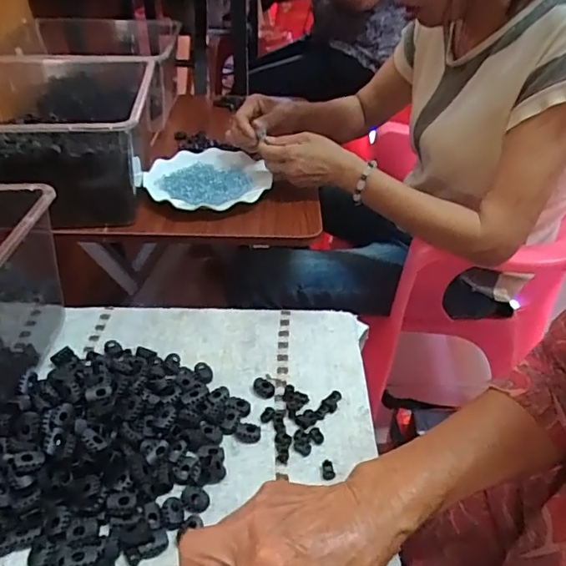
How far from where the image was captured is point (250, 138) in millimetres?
745

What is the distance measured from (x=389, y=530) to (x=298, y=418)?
0.535 feet

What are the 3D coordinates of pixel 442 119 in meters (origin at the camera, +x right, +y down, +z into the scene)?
(0.232, -0.238, 0.747)

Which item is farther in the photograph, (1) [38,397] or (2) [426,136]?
(2) [426,136]

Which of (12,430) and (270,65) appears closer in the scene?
(12,430)

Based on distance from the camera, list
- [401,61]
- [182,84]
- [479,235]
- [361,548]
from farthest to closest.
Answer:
[182,84] → [401,61] → [479,235] → [361,548]

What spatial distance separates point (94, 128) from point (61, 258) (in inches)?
10.90

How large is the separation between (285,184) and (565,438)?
1.674 feet

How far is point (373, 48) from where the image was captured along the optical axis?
124.1 centimetres

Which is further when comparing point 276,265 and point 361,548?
point 276,265

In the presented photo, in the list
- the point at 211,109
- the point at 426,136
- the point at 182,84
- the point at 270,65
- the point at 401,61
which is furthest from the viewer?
the point at 182,84

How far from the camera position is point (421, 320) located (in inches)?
31.99

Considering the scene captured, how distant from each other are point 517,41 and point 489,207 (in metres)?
0.204

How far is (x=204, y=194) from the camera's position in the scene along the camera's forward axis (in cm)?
71.3

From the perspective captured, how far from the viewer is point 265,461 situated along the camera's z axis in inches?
17.15

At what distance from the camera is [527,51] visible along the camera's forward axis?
2.030 feet

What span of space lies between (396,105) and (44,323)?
0.720 meters

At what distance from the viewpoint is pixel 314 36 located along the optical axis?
1.289 meters

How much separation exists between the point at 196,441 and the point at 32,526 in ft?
0.439

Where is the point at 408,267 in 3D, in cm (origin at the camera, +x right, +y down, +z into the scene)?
(18.5, -2.3, 75.6)

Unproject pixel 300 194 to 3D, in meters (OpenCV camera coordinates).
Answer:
(0.025, -0.131, 0.756)

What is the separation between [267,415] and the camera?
46.6 cm

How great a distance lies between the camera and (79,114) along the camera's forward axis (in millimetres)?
1013
